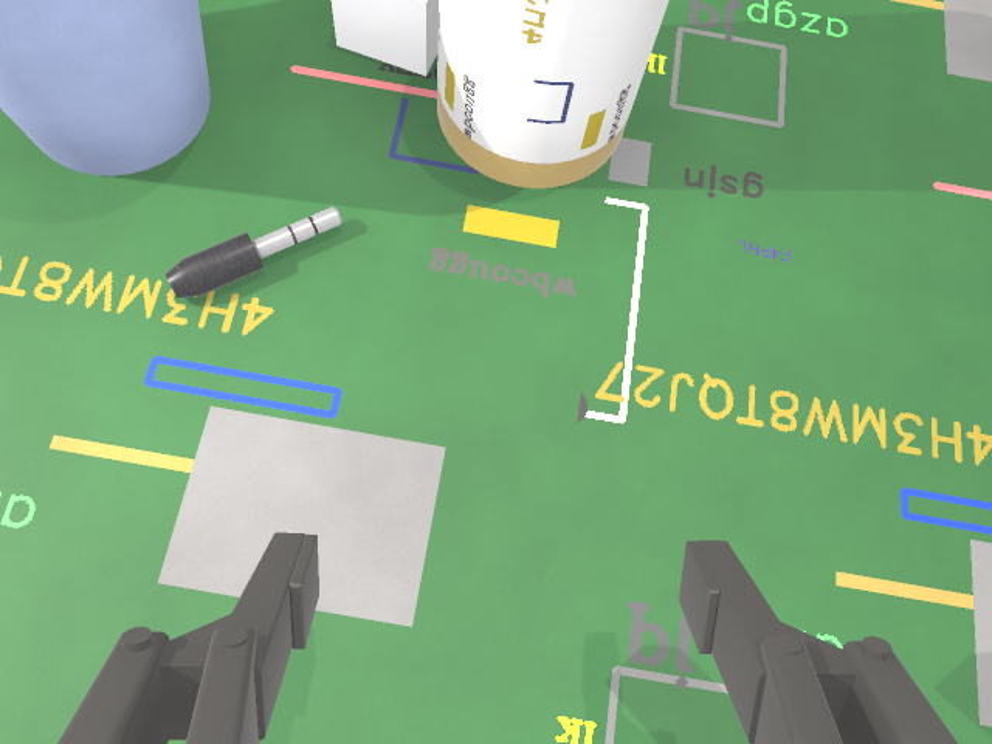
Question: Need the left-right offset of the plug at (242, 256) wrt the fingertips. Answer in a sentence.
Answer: I need to move sideways to line up with the plug at (242, 256), and the move is 7.8 cm to the left.

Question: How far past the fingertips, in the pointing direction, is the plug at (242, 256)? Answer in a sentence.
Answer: The fingertips would draw level with the plug at (242, 256) after a forward move of 12.0 cm.

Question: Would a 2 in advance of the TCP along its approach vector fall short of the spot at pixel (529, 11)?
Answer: Yes.

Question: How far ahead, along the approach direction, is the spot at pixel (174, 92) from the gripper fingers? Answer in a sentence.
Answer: The gripper's remaining advance to be level with the spot at pixel (174, 92) is 13.7 cm.

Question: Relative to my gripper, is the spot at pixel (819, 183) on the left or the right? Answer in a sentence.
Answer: With the gripper as reference, the spot at pixel (819, 183) sits to the right.

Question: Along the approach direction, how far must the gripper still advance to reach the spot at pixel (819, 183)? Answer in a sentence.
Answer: In the gripper's forward direction, the gap from the tips to the spot at pixel (819, 183) measures 16.5 cm.

